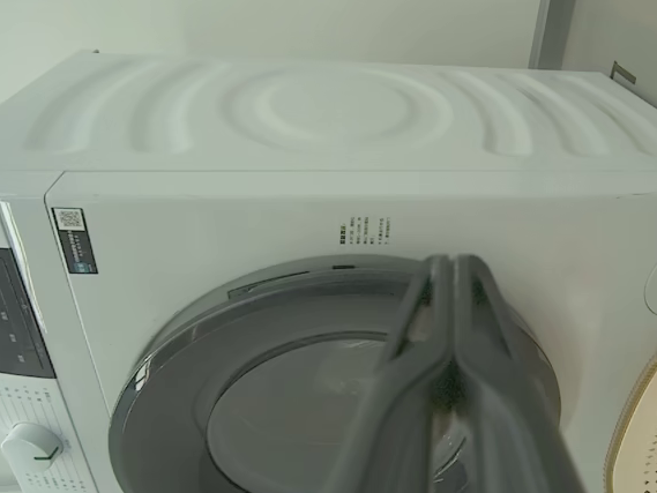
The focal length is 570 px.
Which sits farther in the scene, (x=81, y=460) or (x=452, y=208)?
(x=81, y=460)

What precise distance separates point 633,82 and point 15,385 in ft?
3.027

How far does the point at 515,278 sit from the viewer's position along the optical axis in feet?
1.768

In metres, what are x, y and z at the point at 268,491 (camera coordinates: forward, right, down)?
(0.692, -0.072, 0.296)

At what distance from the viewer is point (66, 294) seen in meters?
0.551

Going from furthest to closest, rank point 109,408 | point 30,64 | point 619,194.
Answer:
point 30,64, point 109,408, point 619,194

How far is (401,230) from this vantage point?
1.716 ft

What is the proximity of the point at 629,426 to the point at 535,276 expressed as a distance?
0.211m

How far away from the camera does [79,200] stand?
20.25 inches

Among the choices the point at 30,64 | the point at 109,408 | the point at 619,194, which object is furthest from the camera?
the point at 30,64

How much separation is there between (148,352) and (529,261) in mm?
372

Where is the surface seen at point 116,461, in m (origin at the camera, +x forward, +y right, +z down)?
(0.599, -0.210, 0.216)

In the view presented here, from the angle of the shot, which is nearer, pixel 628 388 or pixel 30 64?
pixel 628 388

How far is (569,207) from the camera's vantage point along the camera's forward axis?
504 mm

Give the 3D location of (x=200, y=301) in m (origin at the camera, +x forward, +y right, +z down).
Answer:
(0.553, -0.117, 0.052)

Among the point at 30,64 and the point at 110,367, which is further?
the point at 30,64

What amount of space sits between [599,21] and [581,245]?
2.149 ft

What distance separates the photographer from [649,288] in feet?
1.788

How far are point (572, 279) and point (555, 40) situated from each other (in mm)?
704

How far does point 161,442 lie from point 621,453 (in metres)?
0.494

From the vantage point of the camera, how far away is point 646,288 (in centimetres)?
54.5

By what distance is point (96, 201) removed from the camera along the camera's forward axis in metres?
0.515

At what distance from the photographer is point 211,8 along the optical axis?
1.022 metres
